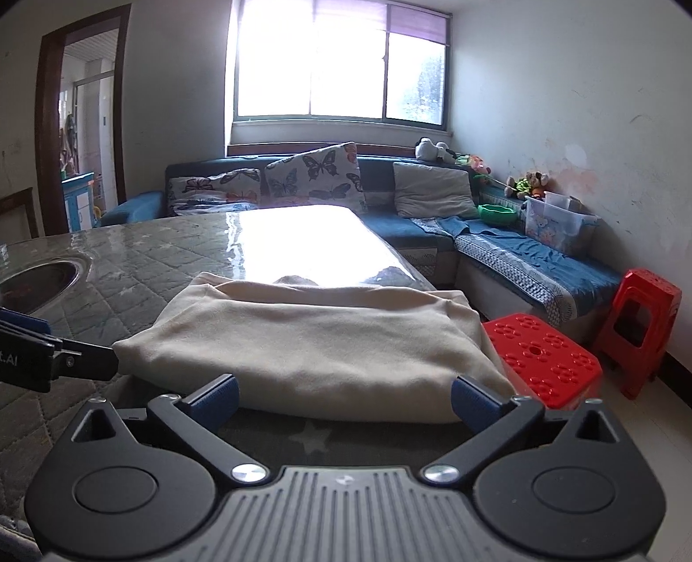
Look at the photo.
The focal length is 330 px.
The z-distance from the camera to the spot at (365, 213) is 2.125 meters.
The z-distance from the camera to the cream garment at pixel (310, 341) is 0.222 meters.
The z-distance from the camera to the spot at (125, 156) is 1.820 meters.
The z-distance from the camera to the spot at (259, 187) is 1.975 meters.
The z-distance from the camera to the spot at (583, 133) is 1.465 meters.
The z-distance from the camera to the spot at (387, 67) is 2.631 meters.
